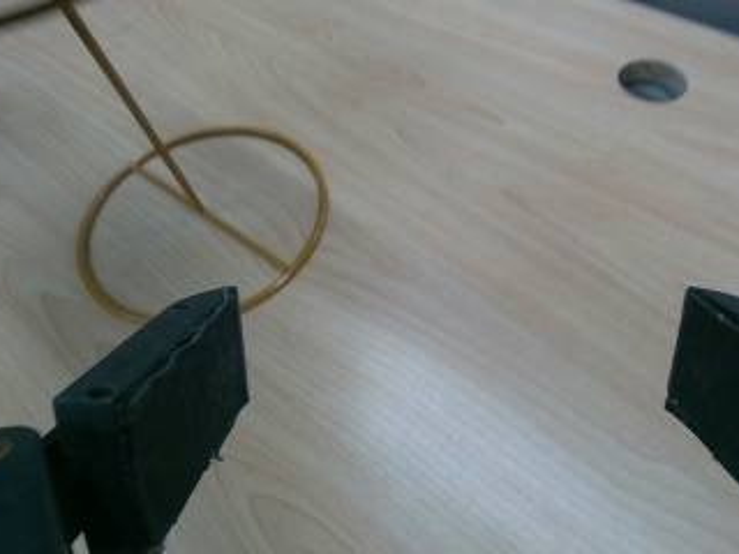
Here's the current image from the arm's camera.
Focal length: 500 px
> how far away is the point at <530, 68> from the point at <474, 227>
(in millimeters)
163 mm.
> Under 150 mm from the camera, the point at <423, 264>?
No.
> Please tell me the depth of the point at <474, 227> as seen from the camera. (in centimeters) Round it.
30 cm.
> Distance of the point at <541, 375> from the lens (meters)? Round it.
0.25 m.
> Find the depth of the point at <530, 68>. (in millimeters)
376 mm.
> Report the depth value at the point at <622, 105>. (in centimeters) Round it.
34 cm.
